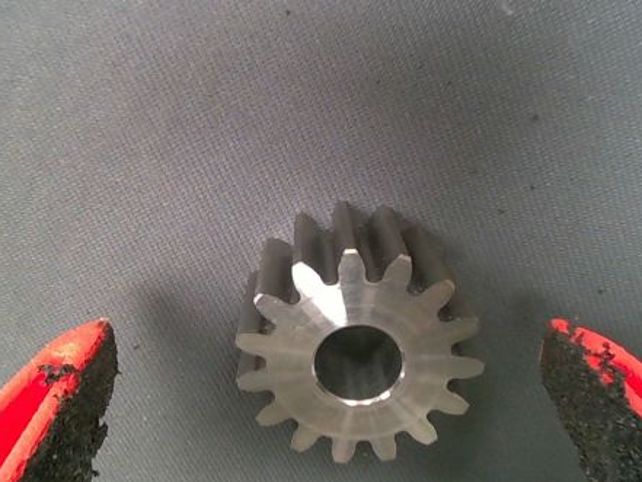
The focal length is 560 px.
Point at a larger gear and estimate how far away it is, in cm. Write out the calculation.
Position in the image: (303, 340)
Edge pixels: (257, 391), (450, 280)
Apparent span = sqrt((450 - 257)^2 + (391 - 280)^2) = 223 px
True span: about 4.0 cm
Depth = focal length * true span / apparent span = 560 * 4.0 / 223 = 10.0 cm
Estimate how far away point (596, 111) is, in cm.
10.8
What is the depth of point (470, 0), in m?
0.102
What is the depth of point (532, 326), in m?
0.121
